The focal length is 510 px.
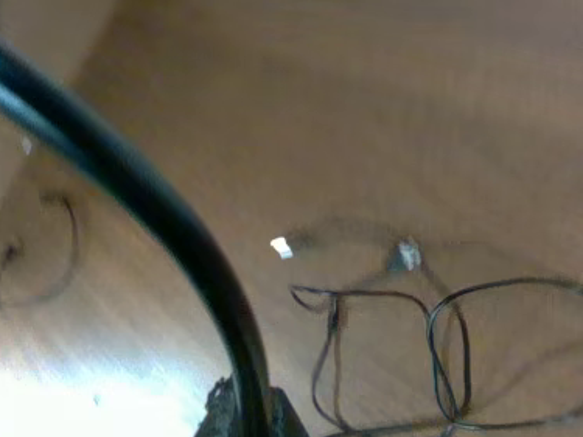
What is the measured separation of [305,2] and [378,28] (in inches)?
4.69

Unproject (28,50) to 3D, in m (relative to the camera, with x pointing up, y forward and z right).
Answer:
(0.268, 0.778, -0.419)

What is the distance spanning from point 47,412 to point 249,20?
561 mm

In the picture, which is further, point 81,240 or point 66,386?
point 81,240

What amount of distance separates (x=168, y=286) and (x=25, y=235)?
338 millimetres

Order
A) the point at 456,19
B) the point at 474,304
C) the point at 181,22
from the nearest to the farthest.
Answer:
the point at 474,304 → the point at 456,19 → the point at 181,22

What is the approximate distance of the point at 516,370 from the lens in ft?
1.219

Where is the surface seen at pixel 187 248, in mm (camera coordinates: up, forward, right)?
(-4, 60, -13)

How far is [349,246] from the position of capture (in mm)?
474

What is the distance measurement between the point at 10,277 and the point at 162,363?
363mm

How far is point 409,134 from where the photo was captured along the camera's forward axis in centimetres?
48.3

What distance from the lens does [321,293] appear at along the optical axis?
47.2 centimetres

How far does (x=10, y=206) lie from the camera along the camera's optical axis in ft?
2.667

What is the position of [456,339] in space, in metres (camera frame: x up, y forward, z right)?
(-0.094, 0.399, 0.127)

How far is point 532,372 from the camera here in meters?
0.366

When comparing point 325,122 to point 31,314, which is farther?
point 31,314

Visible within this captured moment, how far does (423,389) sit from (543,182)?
7.37 inches

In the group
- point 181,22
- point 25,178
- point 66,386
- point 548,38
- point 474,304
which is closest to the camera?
point 474,304

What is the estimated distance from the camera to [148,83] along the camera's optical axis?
0.726 m

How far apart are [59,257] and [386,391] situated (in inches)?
19.84

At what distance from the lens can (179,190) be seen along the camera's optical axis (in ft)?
2.023

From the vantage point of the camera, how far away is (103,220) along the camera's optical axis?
672 mm

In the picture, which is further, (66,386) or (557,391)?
(66,386)
